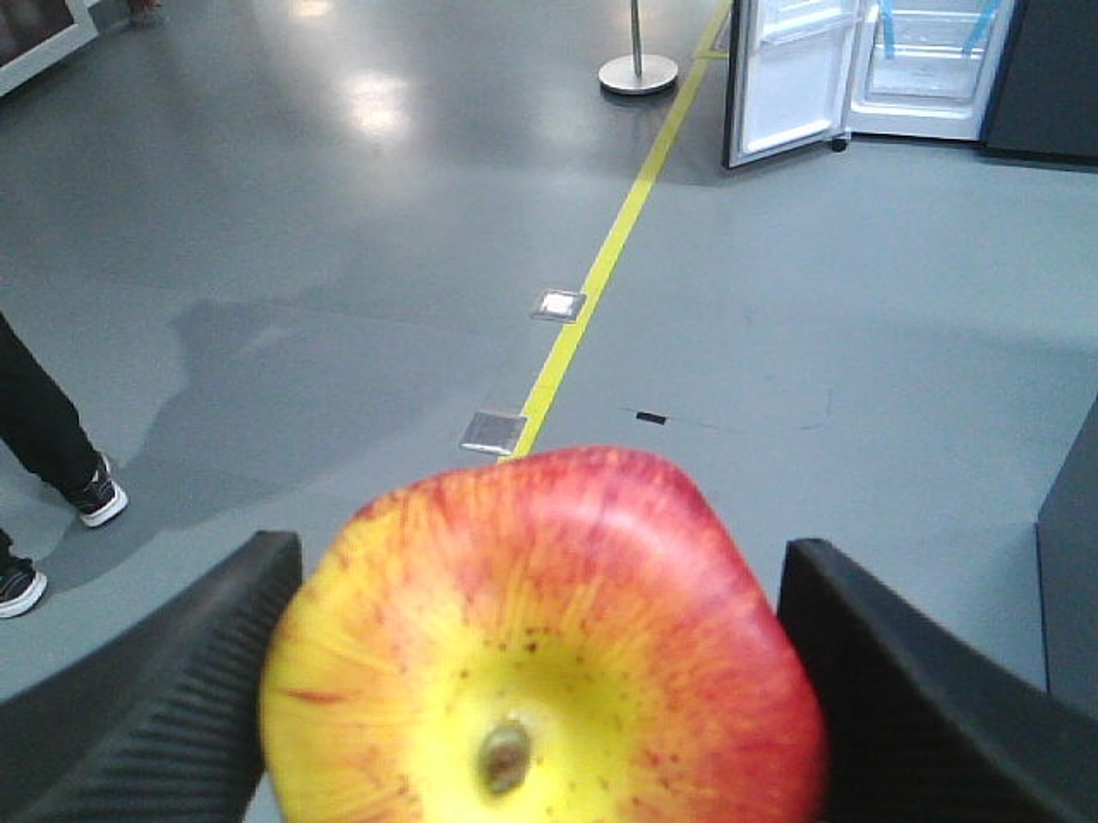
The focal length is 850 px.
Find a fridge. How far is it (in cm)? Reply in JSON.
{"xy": [820, 69], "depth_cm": 227.2}
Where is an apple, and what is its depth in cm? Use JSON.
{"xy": [532, 638], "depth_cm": 9.8}
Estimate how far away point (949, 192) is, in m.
2.270
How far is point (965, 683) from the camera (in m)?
0.080
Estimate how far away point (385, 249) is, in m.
2.333
